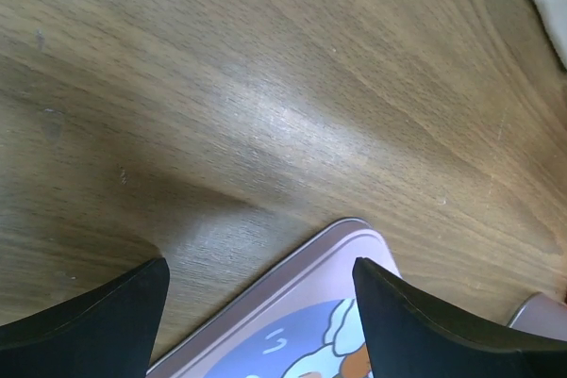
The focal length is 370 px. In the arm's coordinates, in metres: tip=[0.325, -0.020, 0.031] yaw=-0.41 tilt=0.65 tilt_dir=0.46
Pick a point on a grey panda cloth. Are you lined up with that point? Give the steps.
Grey panda cloth: at (553, 3)
Spot straight below the gripper: (240, 246)
Offset right in the picture ≈ 0.162 m
Offset up in the picture ≈ 0.103 m
Picture right, in the arm's axes = (cos(yaw), sin(yaw)) = (cos(-0.41), sin(-0.41)) = (0.917, -0.399)
Picture up, in the arm's axes = (-sin(yaw), cos(yaw)) = (0.399, 0.917)
Move = offset right × picture right + offset up × picture up = 0.162 × (0.917, -0.399) + 0.103 × (0.399, 0.917) = (0.190, 0.030) m
Goal = tip + move = (0.325, -0.020) + (0.190, 0.030) = (0.515, 0.010) m
Distance to move = √(0.190² + 0.030²) = 0.192 m
Lined up (within 0.02 m)? 0.192 ≥ 0.02, so no
